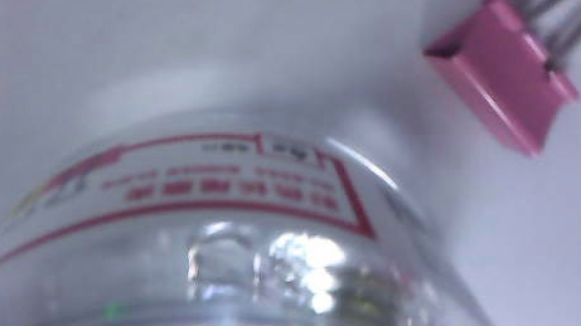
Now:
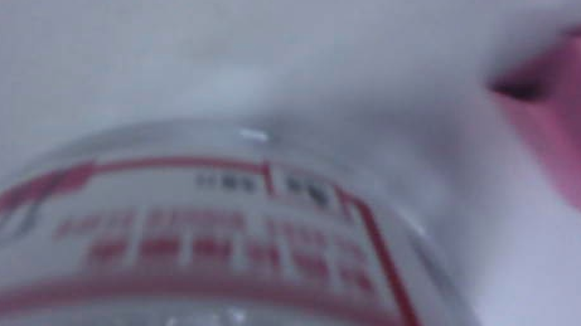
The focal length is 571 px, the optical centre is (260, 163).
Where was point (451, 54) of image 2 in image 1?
[389, 29]
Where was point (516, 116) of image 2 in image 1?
[448, 76]
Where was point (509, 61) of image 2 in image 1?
[439, 30]
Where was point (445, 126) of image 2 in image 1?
[392, 91]
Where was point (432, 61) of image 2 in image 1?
[374, 36]
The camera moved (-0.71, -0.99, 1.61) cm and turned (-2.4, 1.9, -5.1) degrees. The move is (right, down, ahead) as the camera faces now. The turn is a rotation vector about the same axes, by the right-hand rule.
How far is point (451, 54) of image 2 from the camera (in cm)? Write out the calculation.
Same point in image 1: (389, 29)
Lens distortion: small
Corrected for the turn = (389, 29) rotated by (2.4, -1.9, 5.1) degrees = (383, 16)
Parallax in x = 383 - 451 = -68 px
Pixels from centre = 383 - 260 = 123 px
Depth = (focal length * move right - pixels from centre * move ahead) / parallax = (571 * (-0.71) - 123 * 1.61) / (-68) = (-405.41 - 198.03) / (-68) = -603.44 / (-68) = 8.9 cm
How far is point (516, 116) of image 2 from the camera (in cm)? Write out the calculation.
Same point in image 1: (448, 76)
Lens distortion: small
Corrected for the turn = (448, 76) rotated by (2.4, -1.9, 5.1) degrees = (436, 69)
Parallax in x = 436 - 516 = -80 px
Pixels from centre = 436 - 260 = 176 px
Depth = (focal length * move right - pixels from centre * move ahead) / parallax = (571 * (-0.71) - 176 * 1.61) / (-80) = (-405.41 - 283.36) / (-80) = -688.77 / (-80) = 8.6 cm
